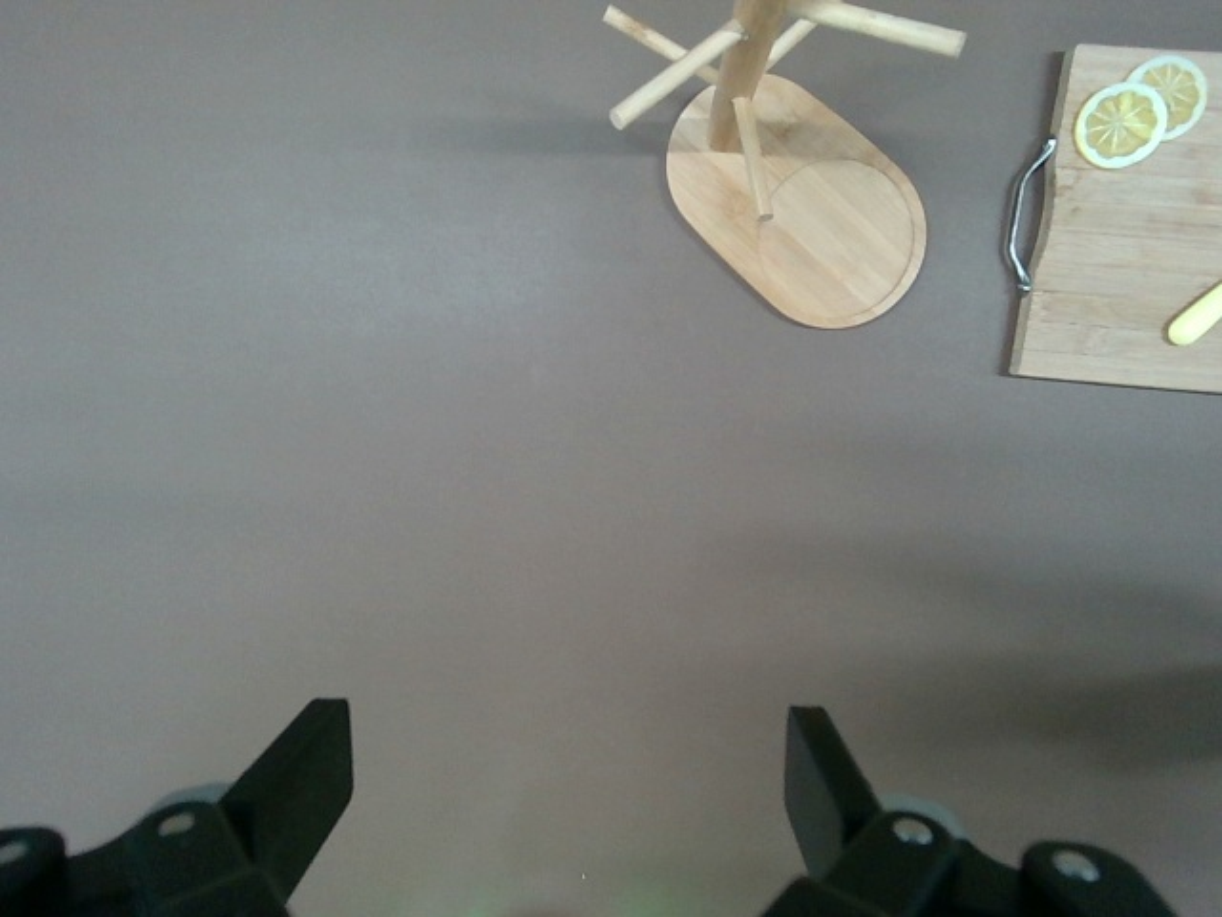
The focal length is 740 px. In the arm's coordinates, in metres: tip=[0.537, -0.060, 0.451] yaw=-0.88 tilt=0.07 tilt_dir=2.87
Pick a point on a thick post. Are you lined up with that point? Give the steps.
Thick post: at (753, 65)
Spot straight below the gripper: (638, 470)
Offset right in the picture ~ 0.071 m
Offset up in the picture ~ 0.243 m
Picture right, in the arm's axes = (cos(yaw), sin(yaw)) = (cos(-0.88), sin(-0.88)) = (0.637, -0.771)
Picture up, in the arm's axes = (-sin(yaw), cos(yaw)) = (0.771, 0.637)
Move = offset right * picture right + offset up * picture up = 0.071 * (0.637, -0.771) + 0.243 * (0.771, 0.637) = (0.233, 0.100) m
Goal = tip + move = (0.537, -0.060) + (0.233, 0.100) = (0.770, 0.040) m
Length of the move = sqrt(0.233**2 + 0.100**2) = 0.254 m
Lined up (within 0.02 m)? 0.254 >= 0.02, so no
